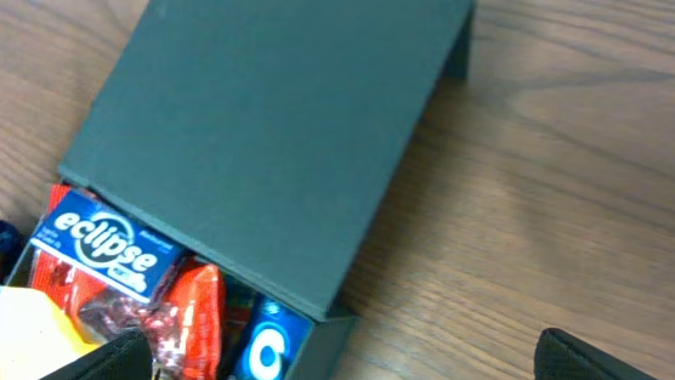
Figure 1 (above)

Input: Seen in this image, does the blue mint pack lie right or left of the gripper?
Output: left
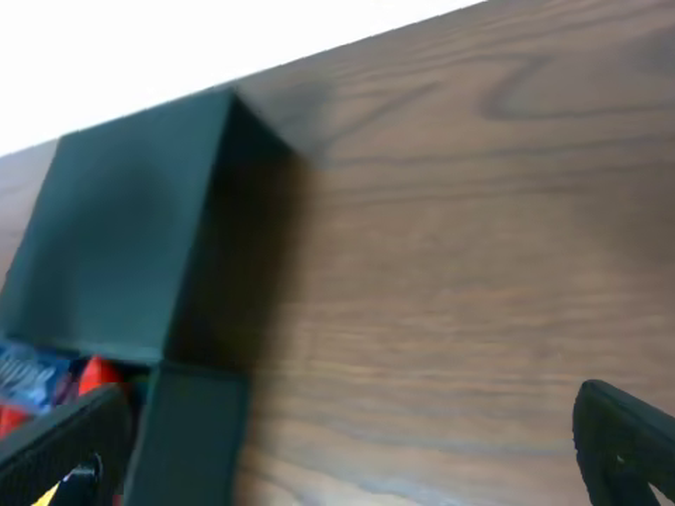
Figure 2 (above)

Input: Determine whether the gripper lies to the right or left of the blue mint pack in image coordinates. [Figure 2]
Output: right
